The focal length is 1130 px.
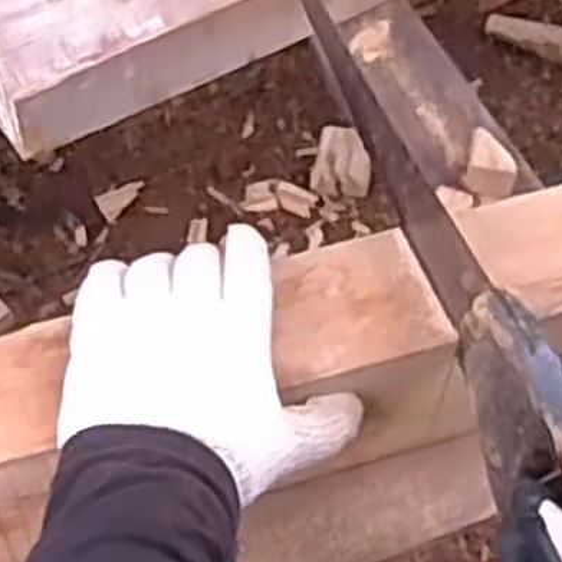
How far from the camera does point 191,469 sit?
50.1cm

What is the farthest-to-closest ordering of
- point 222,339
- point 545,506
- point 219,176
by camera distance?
point 219,176
point 222,339
point 545,506

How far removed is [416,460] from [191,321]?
0.681ft

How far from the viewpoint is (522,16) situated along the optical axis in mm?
2121

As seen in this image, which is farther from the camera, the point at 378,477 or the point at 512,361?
the point at 378,477

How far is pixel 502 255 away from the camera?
2.043 feet

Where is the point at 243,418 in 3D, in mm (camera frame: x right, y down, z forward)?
(-18, 65, 534)

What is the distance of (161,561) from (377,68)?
1.726ft

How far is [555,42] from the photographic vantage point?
81.34 inches

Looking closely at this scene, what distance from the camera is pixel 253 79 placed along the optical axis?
1.913m

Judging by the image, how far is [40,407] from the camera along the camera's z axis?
0.555 meters

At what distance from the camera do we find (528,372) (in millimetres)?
514

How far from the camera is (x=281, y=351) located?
58.2 cm

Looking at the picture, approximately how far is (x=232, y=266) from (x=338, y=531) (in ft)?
0.612

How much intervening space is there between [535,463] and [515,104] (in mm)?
1505

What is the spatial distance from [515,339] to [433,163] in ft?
1.057

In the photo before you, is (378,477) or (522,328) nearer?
(522,328)

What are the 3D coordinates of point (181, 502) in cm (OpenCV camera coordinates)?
(-4.3, 9.5, 48.1)

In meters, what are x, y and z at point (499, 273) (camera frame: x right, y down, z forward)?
(0.115, -0.004, 0.614)

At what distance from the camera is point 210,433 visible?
523 millimetres

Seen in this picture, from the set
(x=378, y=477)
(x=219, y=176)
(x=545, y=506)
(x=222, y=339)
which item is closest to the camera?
(x=545, y=506)

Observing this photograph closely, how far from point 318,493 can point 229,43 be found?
1.108 feet
